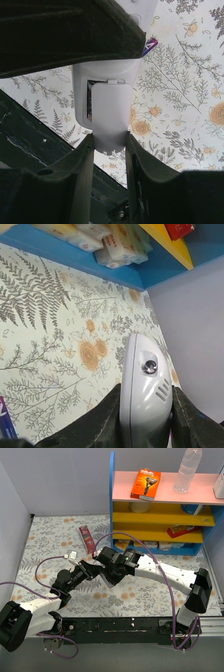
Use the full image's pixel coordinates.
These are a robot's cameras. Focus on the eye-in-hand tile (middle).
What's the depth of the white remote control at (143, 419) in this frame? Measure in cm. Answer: 11 cm.
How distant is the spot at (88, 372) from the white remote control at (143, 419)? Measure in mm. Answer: 295 mm.
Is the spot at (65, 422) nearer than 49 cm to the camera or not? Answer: Yes.
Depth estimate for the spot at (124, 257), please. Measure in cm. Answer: 52 cm.
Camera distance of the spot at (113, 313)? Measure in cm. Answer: 53 cm.
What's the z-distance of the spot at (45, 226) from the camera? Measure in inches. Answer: 15 in.
